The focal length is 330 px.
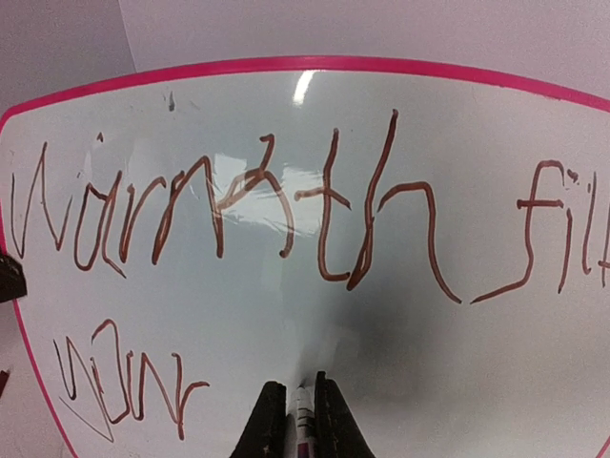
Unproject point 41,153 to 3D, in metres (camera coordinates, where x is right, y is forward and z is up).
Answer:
(-0.140, 0.138, 0.042)

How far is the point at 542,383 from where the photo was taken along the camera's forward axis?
0.382 ft

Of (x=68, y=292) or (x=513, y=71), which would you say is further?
(x=513, y=71)

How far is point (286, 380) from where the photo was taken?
0.140m

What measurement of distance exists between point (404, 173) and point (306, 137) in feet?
0.126

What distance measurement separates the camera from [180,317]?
0.142 meters

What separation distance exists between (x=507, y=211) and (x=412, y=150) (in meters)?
0.046

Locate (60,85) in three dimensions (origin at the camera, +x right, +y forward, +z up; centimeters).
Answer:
(-43.2, 44.9, 26.2)

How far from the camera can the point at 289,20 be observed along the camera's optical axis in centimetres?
39.0

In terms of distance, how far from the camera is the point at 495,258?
0.115 metres

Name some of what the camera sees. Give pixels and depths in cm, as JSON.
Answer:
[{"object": "marker", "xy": [305, 425], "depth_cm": 7.4}]

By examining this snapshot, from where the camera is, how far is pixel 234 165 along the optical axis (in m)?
0.124

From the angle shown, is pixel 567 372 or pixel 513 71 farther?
pixel 513 71

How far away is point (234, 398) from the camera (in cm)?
14.7

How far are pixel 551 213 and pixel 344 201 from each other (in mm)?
88

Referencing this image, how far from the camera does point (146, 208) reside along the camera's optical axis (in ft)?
0.438

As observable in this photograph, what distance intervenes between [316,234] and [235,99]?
61mm

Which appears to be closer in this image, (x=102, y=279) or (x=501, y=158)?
(x=501, y=158)
